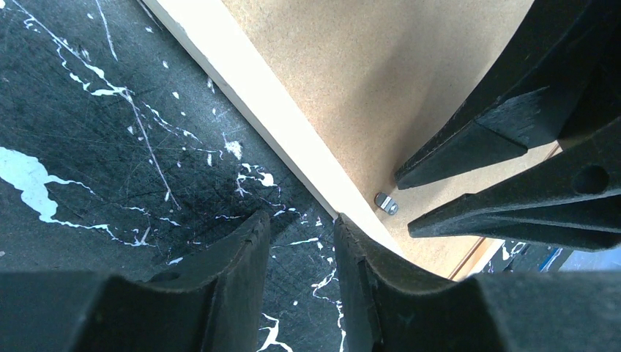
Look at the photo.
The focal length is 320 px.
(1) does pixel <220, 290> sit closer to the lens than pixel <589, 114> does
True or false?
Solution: true
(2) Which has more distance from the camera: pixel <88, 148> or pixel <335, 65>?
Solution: Farther: pixel <335, 65>
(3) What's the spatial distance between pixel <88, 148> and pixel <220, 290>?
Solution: Around 74 millimeters.
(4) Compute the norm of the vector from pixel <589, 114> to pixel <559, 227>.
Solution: ~48 millimeters
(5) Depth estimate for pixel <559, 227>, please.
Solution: Roughly 136 millimeters.
